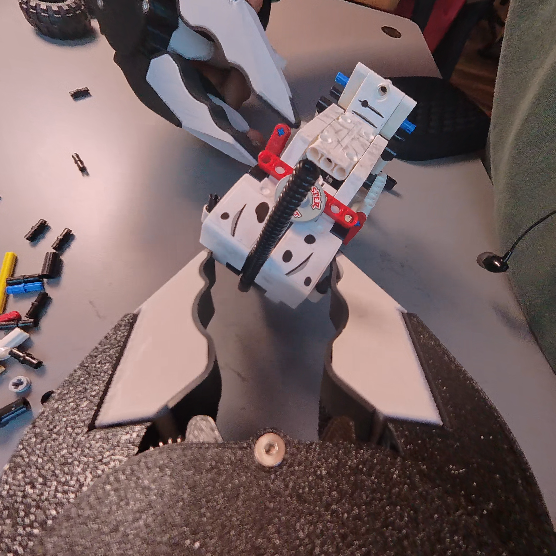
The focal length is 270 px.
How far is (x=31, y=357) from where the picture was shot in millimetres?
140

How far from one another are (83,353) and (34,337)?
28 mm

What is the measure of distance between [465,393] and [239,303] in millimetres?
137

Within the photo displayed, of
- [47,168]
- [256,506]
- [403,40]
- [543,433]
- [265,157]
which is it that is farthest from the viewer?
[403,40]

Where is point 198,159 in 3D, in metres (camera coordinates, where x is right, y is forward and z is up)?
(-0.070, 0.235, 0.103)

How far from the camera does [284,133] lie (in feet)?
0.426

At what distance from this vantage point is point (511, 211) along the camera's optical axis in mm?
235

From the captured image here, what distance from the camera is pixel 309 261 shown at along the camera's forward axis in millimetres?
121

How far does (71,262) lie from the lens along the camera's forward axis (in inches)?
6.77

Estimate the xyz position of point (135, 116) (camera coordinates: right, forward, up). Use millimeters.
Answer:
(-129, 245, 147)

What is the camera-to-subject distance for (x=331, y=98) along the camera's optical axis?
0.319m

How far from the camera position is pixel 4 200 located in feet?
0.598

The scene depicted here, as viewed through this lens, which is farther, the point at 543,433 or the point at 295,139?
the point at 543,433

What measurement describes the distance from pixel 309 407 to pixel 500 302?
19.0 cm

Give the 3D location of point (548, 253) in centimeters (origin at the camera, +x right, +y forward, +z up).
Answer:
(20.9, 20.7, 1.8)

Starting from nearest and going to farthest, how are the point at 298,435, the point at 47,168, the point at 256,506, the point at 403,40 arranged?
the point at 256,506 → the point at 298,435 → the point at 47,168 → the point at 403,40

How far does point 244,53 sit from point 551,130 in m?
0.224

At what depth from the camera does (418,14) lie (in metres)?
0.726

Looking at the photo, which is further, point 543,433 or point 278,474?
point 543,433

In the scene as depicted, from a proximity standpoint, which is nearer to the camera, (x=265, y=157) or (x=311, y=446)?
(x=311, y=446)

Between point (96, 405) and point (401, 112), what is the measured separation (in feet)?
0.628

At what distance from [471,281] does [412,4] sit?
35.89 inches

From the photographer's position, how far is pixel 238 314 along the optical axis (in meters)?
0.178
